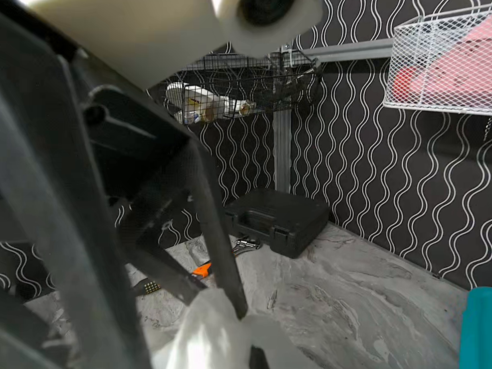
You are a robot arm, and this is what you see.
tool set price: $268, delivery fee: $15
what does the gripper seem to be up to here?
handling some white, cloth-like material
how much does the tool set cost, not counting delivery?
$268
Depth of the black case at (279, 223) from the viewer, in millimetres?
642 mm
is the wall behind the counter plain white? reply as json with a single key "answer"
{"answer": "no"}
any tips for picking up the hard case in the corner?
grab it by its handle and check the lid is latched before lifting.
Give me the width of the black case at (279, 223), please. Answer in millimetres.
248 mm
